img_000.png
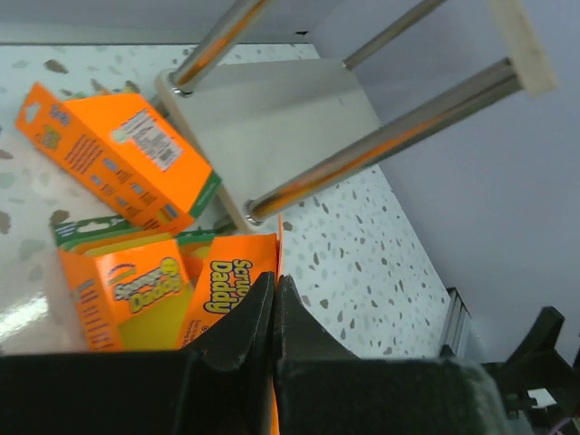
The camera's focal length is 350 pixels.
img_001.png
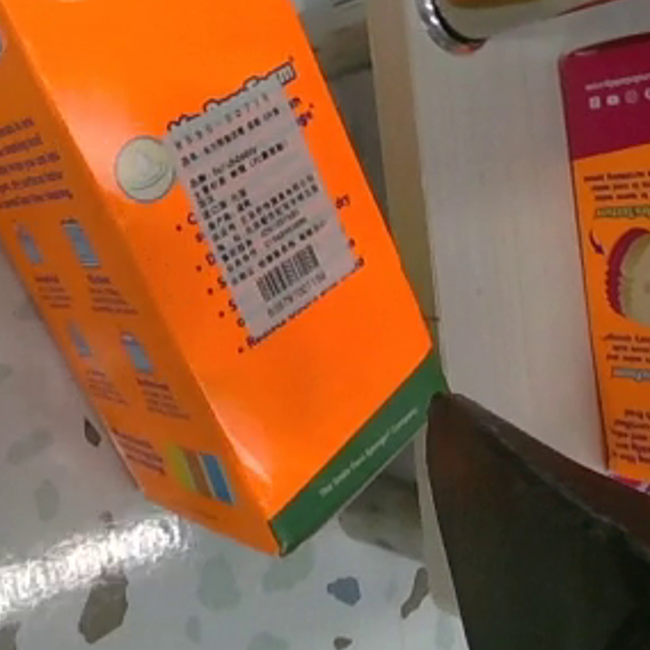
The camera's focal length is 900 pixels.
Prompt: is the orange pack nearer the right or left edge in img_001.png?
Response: Left

